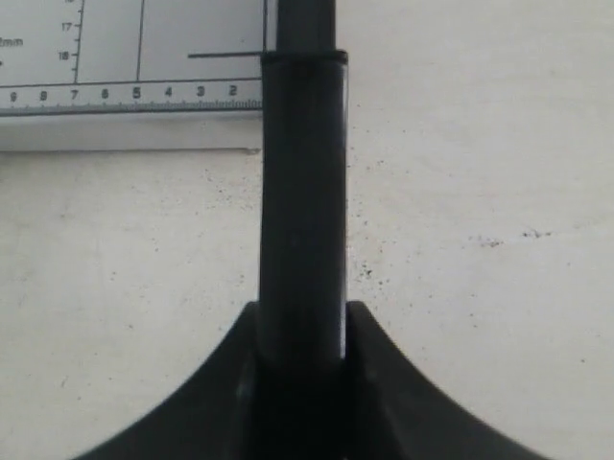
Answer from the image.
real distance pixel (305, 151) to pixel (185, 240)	10.0 cm
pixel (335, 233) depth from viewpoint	9.2 cm
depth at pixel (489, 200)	16.9 cm
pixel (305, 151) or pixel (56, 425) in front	Pixel (305, 151)
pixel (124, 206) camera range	18.2 cm
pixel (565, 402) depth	15.7 cm
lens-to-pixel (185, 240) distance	17.8 cm
